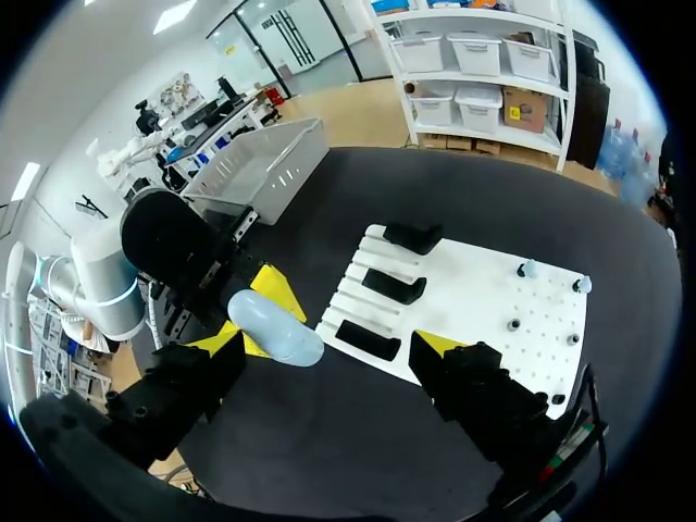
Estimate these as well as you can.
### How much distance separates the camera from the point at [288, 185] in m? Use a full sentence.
The range from the camera to the point at [288, 185] is 0.394 meters.

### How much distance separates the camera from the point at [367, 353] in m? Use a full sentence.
The range from the camera to the point at [367, 353] is 0.215 meters.

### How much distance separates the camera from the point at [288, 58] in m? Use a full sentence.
The range from the camera to the point at [288, 58] is 2.811 meters.

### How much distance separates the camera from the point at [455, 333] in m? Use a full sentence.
The range from the camera to the point at [455, 333] is 0.189 meters.

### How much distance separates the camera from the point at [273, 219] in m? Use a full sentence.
The range from the camera to the point at [273, 219] is 0.388 meters.

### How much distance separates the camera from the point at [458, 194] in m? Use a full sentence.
The range from the camera to the point at [458, 194] is 0.276 meters.

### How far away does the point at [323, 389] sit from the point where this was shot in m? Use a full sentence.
In this image, the depth of the point at [323, 389] is roughly 0.215 meters.

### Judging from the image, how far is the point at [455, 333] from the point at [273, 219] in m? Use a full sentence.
distance from the point at [455, 333] to the point at [273, 219] is roughly 0.327 meters

